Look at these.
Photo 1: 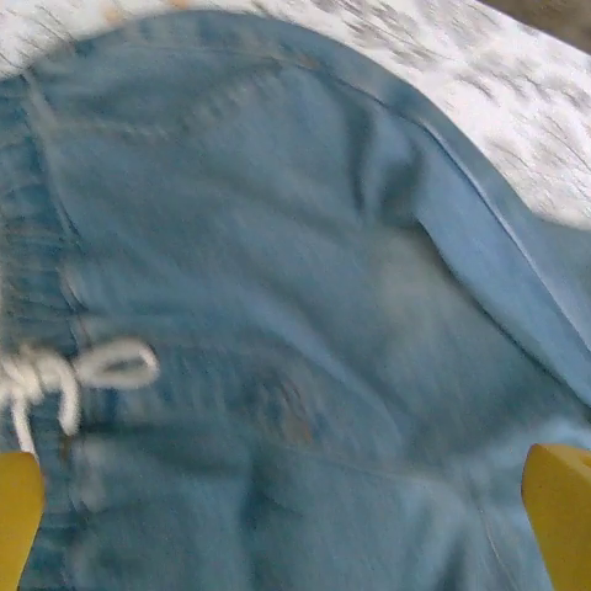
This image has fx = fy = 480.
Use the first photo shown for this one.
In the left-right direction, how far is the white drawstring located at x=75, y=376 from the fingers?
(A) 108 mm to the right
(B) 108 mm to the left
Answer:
B
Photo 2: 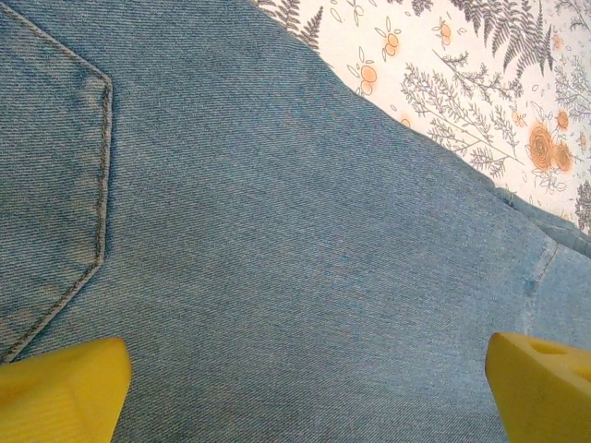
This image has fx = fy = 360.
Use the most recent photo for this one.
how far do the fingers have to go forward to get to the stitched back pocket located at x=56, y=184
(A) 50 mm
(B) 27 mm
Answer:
A
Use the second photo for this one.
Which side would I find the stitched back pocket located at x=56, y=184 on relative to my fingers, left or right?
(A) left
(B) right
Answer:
A
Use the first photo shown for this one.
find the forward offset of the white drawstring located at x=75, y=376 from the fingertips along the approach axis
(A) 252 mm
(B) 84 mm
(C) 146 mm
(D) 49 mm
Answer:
C
